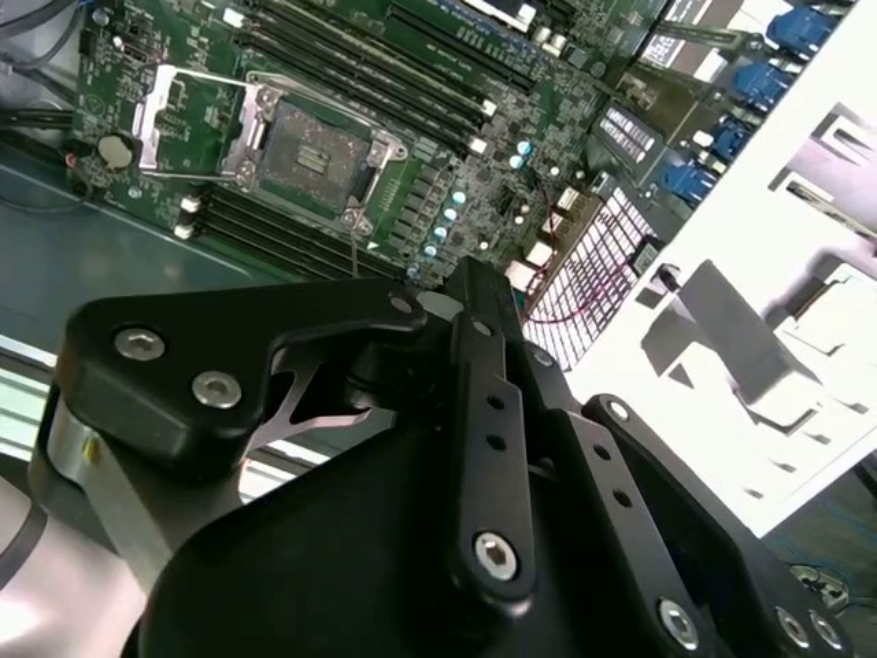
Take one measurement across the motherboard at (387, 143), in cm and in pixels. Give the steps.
Actual size ≈ 31.4 cm
Endpoints: (80, 143), (584, 143)
Apparent size = 584 − 80 = 504 px
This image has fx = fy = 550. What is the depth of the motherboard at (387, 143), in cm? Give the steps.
Depth = focal length × actual size / apparent size = 550 × 31.4 / 504 = 34.3 cm
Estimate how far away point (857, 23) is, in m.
0.162
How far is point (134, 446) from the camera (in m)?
0.069
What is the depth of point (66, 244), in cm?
31.4
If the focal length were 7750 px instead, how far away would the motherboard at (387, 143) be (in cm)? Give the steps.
Depth = focal length × actual size / apparent size = 7750 × 31.4 / 504 = 482.8 cm
